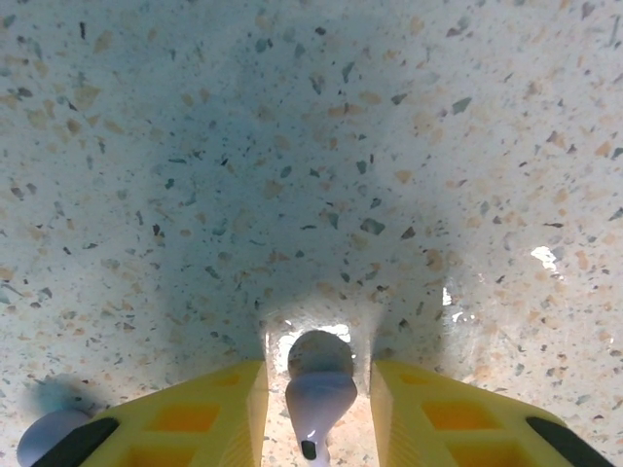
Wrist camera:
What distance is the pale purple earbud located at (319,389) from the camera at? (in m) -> ~0.082 meters.
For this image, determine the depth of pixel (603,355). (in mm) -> ~91 millimeters.
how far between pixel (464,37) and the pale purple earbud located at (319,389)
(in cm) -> ~7.5 centimeters.
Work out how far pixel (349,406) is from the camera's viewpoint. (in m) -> ~0.088 meters.
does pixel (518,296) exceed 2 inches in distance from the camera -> Yes.
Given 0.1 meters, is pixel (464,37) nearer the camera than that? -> Yes.
